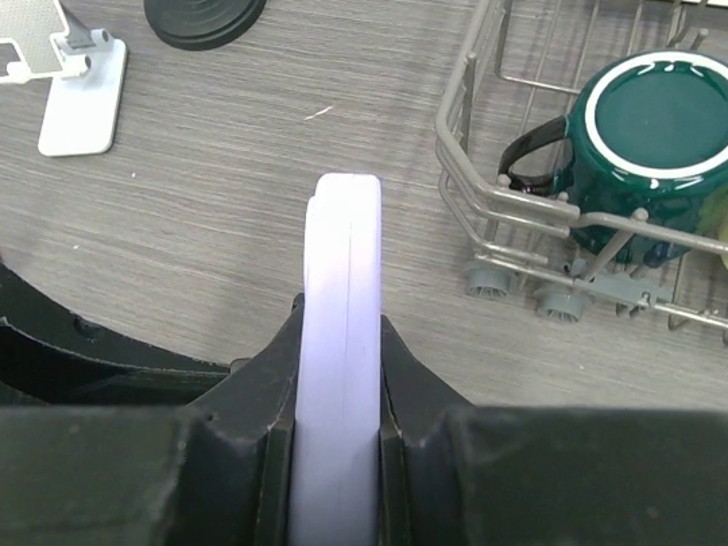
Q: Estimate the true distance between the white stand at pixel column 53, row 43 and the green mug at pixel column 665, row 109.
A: Around 408 mm, point to point.
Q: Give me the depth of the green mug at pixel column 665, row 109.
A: I'd estimate 246 mm.
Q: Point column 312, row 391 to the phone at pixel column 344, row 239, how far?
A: Somewhere around 29 mm.
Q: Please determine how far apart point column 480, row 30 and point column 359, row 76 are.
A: 192 mm or so.
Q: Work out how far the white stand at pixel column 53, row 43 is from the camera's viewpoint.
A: I'd say 382 mm.
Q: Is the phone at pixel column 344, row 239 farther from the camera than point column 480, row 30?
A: Nope.
